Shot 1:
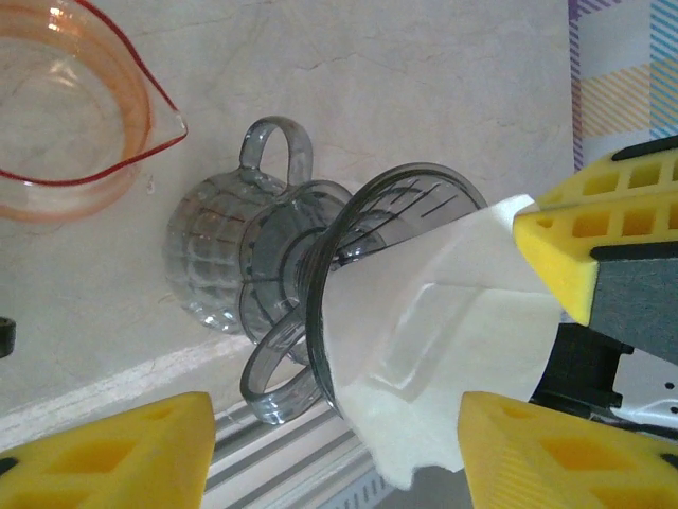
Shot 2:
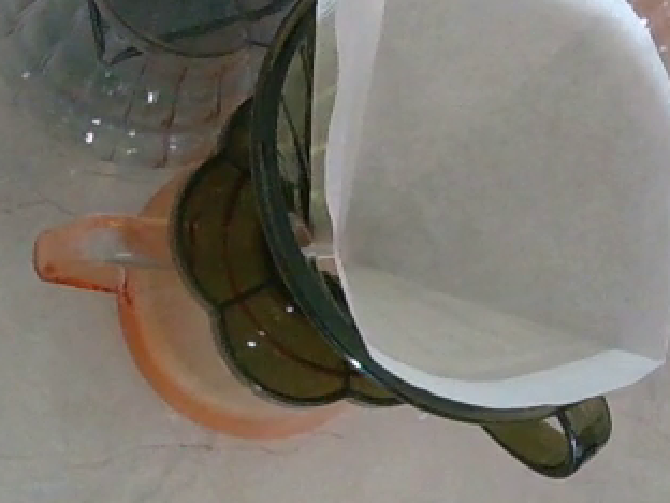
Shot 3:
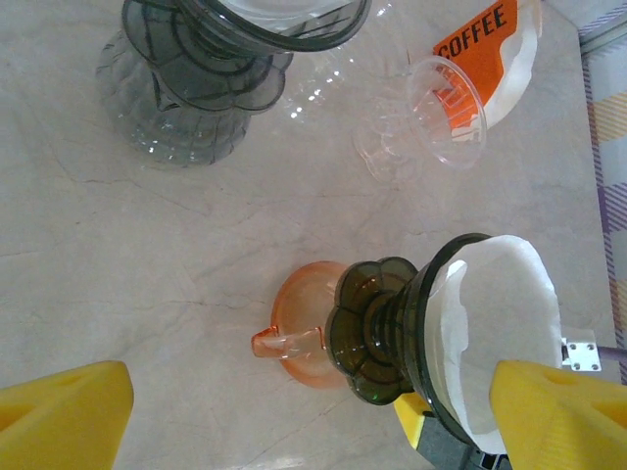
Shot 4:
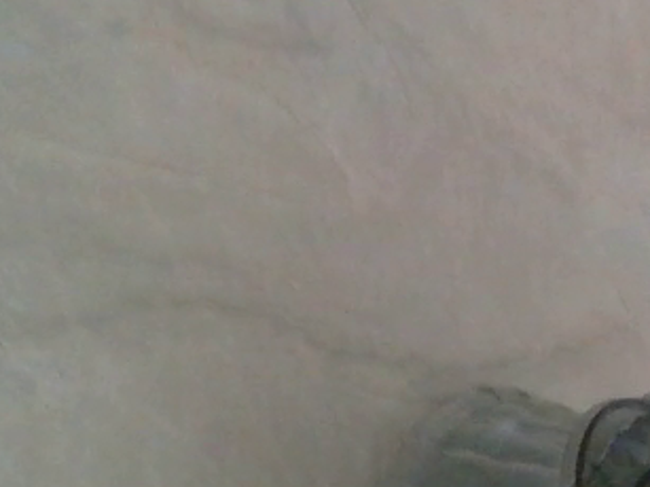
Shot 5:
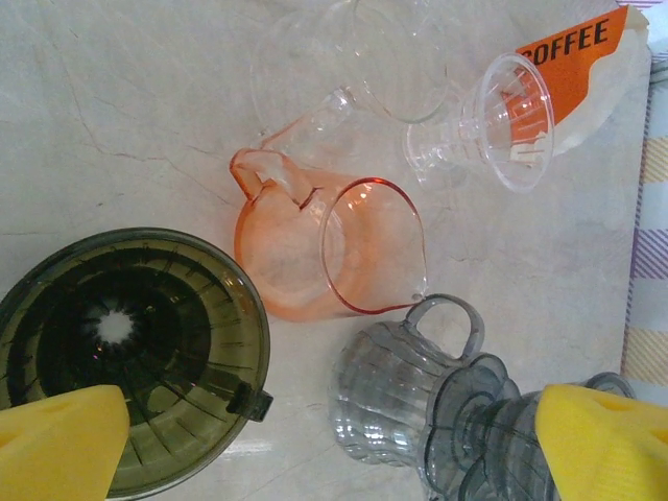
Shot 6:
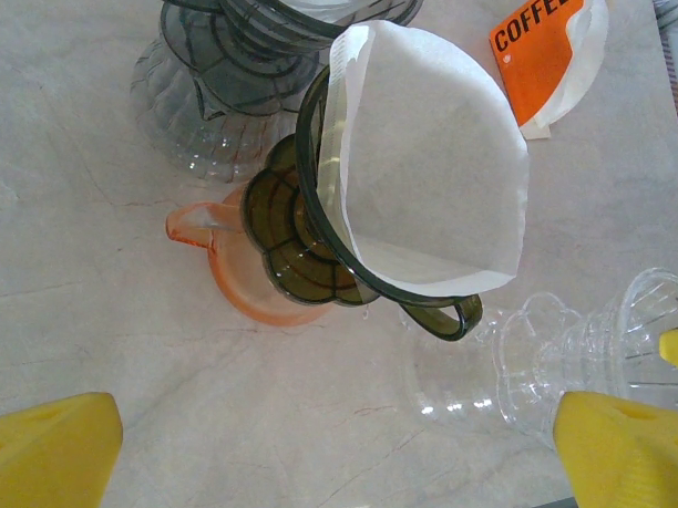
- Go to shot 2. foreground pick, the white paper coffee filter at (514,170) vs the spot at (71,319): the white paper coffee filter at (514,170)
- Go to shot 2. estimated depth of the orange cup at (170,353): 29 centimeters
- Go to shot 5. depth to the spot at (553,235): 52 centimeters
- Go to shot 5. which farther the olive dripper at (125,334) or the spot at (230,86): the spot at (230,86)
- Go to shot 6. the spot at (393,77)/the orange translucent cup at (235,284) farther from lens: the orange translucent cup at (235,284)
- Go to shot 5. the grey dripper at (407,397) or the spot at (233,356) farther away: the grey dripper at (407,397)
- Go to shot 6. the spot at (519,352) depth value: 41 centimeters
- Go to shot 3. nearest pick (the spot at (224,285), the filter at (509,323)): the filter at (509,323)
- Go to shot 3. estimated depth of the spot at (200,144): 26 centimeters
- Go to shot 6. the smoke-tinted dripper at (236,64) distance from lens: 21 centimeters
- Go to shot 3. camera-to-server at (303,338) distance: 25 centimeters
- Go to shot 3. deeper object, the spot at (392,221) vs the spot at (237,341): the spot at (392,221)
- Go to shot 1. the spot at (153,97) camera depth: 25 centimeters
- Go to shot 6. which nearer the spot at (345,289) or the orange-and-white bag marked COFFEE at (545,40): the spot at (345,289)
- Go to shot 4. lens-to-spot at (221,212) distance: 30 centimeters
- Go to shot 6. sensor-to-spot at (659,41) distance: 71 centimeters
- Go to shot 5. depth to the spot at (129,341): 23 centimeters
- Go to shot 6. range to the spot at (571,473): 9 centimeters
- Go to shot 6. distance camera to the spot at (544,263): 45 centimeters
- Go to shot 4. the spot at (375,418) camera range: 31 centimeters
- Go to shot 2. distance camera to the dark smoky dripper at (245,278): 23 centimeters
